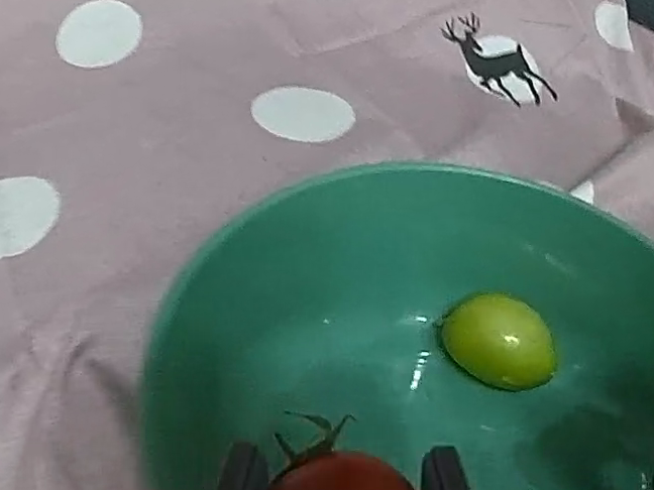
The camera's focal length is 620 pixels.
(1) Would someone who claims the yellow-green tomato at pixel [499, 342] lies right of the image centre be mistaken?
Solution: No
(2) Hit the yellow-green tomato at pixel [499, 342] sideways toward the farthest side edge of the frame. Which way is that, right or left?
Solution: Left
